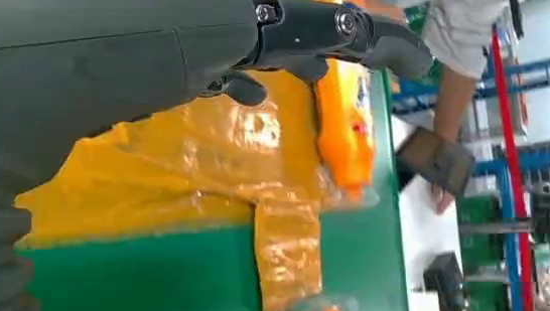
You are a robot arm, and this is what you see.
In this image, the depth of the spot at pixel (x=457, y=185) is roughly 33.7 in.
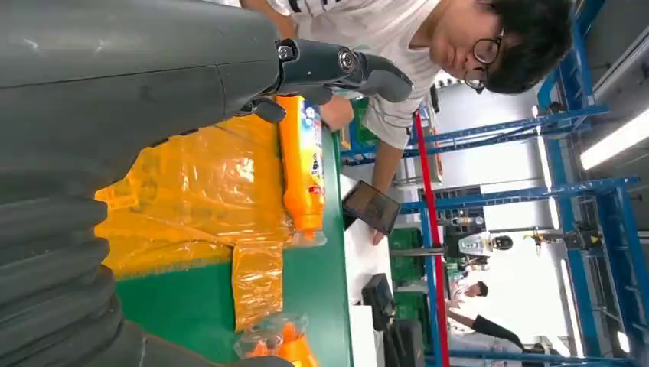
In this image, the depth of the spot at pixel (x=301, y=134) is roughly 21.6 in.
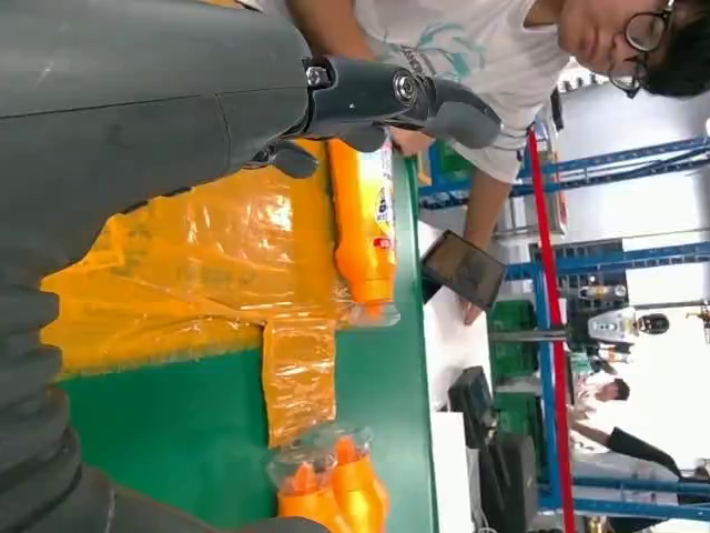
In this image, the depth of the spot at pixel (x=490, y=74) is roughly 31.9 in.
